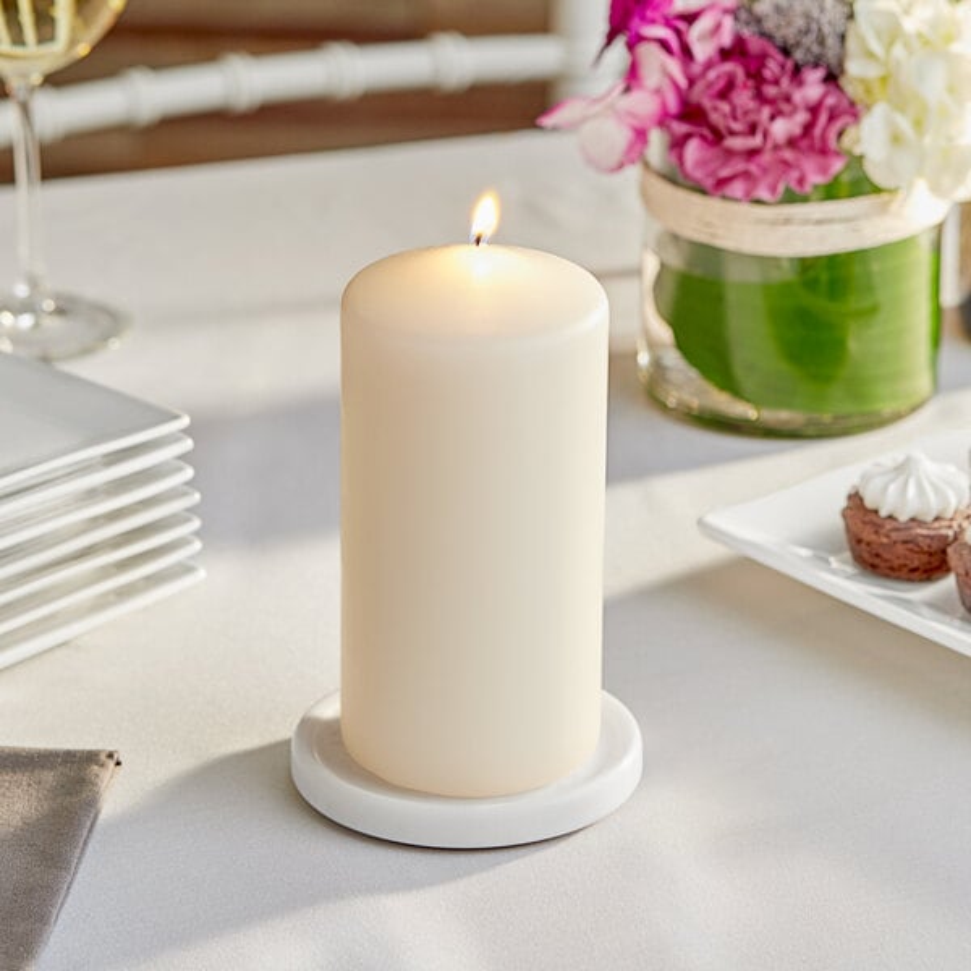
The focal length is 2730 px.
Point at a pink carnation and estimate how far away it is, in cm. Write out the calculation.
Location: (759, 123)
Edge pixels: (664, 125), (855, 120)
Apparent size = sqrt((855 - 664)^2 + (125 - 120)^2) = 191 px
Actual size ≈ 7.0 cm
Depth = focal length * actual size / apparent size = 2730 * 7.0 / 191 = 100.1 cm
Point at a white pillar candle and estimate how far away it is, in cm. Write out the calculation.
Location: (473, 517)
Edge pixels: (468, 793), (473, 245)
Apparent size = sqrt((473 - 468)^2 + (793 - 245)^2) = 548 px
Actual size ≈ 15.4 cm
Depth = focal length * actual size / apparent size = 2730 * 15.4 / 548 = 76.7 cm
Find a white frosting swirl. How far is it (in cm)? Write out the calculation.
Location: (915, 487)
Edge pixels: (858, 486), (968, 491)
Apparent size = sqrt((968 - 858)^2 + (491 - 486)^2) = 110 px
Actual size ≈ 3.7 cm
Depth = focal length * actual size / apparent size = 2730 * 3.7 / 110 = 91.8 cm
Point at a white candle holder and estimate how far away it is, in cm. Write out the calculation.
Location: (462, 813)
Edge pixels: (296, 787), (633, 790)
Apparent size = sqrt((633 - 296)^2 + (790 - 787)^2) = 337 px
Actual size ≈ 9.8 cm
Depth = focal length * actual size / apparent size = 2730 * 9.8 / 337 = 79.4 cm
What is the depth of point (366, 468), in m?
0.765
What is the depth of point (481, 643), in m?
0.770
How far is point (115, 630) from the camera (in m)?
0.908
